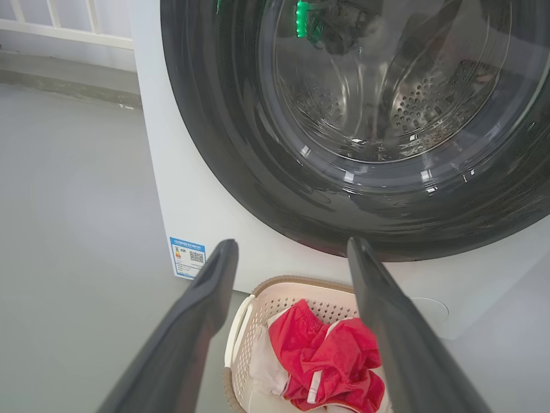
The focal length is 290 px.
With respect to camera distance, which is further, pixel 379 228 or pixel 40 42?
pixel 40 42

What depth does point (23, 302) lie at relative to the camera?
1.833ft

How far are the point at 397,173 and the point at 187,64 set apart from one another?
0.303 m

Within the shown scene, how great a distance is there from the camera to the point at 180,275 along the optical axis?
0.621 m

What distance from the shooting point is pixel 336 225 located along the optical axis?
1.339ft

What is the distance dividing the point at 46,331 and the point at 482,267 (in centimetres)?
78.5

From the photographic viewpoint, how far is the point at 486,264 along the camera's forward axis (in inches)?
16.84

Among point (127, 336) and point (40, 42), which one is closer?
point (127, 336)

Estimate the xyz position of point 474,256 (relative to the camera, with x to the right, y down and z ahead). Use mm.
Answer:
(323, 81, 427)

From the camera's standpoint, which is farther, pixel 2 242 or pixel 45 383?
pixel 2 242

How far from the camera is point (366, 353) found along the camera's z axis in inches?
17.07

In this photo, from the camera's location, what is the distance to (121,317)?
561mm

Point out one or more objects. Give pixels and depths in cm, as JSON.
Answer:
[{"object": "grey ledge", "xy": [47, 79], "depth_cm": 122.3}, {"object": "smooth grey floor", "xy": [36, 229], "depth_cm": 70.7}, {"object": "white railing", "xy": [36, 27], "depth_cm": 121.5}]

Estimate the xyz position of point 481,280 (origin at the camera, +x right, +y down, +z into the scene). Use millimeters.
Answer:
(352, 126, 447)

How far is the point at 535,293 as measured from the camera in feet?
2.453

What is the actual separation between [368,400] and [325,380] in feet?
0.249

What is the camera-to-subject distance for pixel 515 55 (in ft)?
0.924

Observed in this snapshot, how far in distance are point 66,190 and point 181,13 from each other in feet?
2.404
